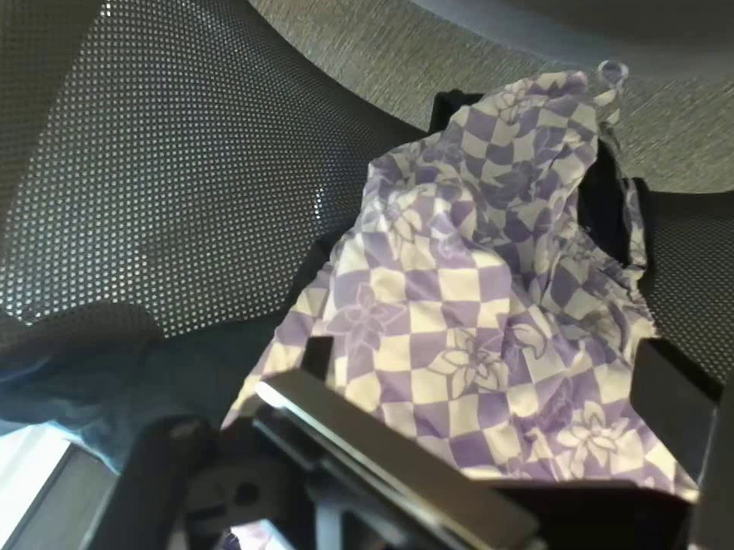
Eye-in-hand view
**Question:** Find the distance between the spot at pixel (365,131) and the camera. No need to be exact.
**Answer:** 41 centimetres

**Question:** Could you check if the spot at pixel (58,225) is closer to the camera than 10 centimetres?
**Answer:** no

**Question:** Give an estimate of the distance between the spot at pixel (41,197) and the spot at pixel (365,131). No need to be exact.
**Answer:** 22 centimetres

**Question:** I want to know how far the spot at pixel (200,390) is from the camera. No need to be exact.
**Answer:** 23 centimetres

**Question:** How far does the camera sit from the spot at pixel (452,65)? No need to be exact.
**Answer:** 131 centimetres

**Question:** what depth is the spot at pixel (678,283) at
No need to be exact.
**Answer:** 26 centimetres

